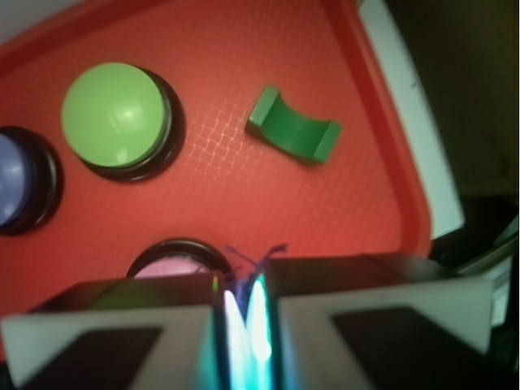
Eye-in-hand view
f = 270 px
- Suppose the image were accidentally flipped horizontally. Would the purple button at (15, 168) then show up to the left or right of the green button at (112, 110)?
- right
- If this photo were mirrored by mistake, on which side of the purple button at (15, 168) would the green button at (112, 110) appear, left or right?
- left
